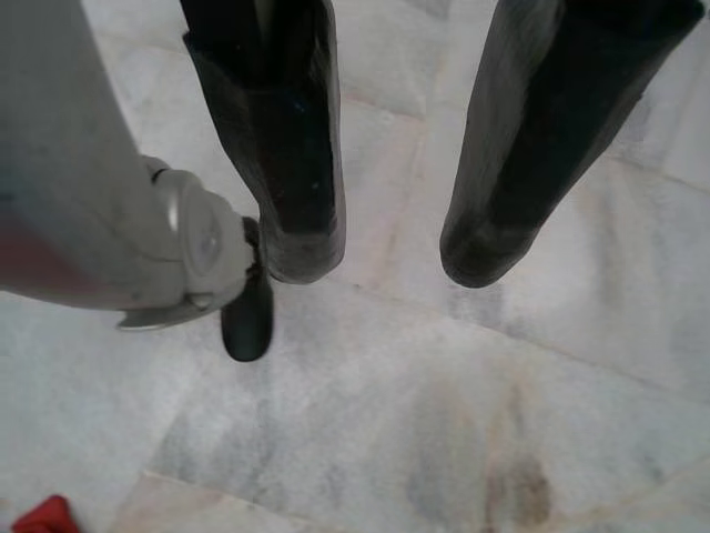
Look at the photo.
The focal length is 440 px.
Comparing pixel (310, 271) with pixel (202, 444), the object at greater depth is pixel (202, 444).
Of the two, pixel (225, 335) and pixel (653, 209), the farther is pixel (653, 209).
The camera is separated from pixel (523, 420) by 600 mm.
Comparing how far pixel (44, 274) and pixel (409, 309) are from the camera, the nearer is pixel (44, 274).
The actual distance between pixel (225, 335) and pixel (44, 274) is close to 421 mm.
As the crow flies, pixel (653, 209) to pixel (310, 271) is 740 mm.
